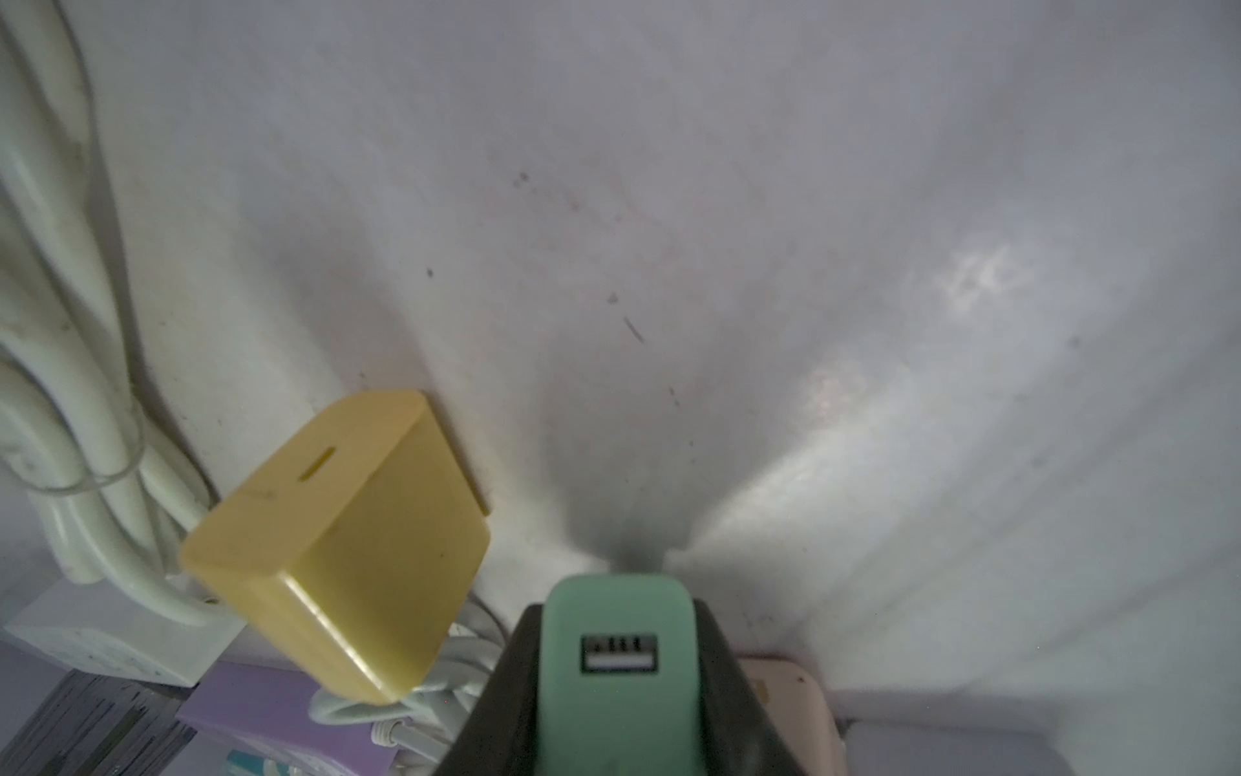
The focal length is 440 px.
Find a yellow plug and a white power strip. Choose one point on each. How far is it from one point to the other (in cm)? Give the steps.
Yellow plug: at (342, 548), depth ≈ 7.2 cm
White power strip: at (148, 637), depth ≈ 19.1 cm
Offset across the image ≈ 17.8 cm
Depth offset = 19.1 - 7.2 = 11.9 cm
Straight-line distance = √(offset across the image² + depth offset²) = √(17.8² + 11.9²) = 21.4 cm
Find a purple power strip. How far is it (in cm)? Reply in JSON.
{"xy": [247, 701], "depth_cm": 26.7}
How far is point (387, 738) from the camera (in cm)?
23.5
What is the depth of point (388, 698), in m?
0.085
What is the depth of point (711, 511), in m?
0.096
